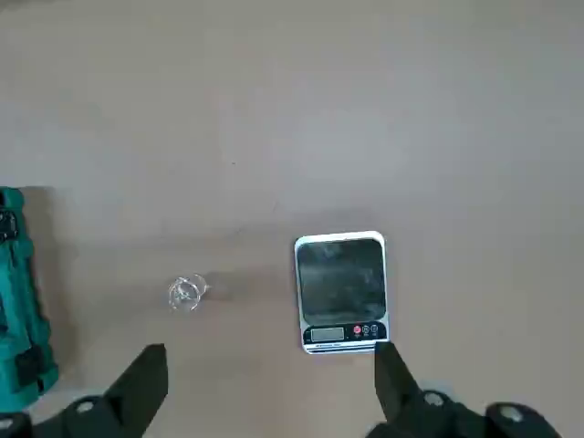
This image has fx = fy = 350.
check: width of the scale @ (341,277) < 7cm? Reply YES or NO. NO
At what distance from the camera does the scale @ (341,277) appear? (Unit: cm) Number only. 57.9
